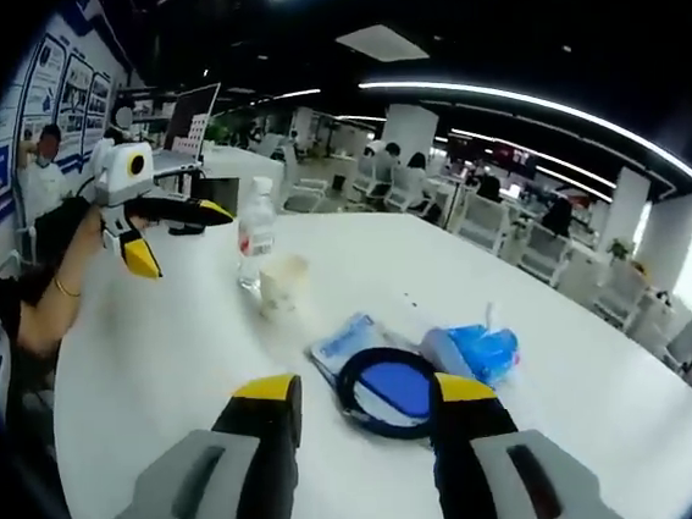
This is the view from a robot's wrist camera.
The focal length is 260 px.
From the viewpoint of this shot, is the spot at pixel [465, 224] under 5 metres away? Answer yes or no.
Yes.
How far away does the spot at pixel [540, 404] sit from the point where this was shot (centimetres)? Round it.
Approximately 26 centimetres.
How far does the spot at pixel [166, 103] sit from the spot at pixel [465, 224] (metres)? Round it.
4.83 metres
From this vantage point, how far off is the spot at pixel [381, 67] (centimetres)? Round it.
Its depth is about 382 centimetres.
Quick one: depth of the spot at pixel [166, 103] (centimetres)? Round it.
The camera is 294 centimetres from the spot at pixel [166, 103].
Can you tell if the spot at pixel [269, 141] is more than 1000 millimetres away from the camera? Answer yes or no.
Yes.
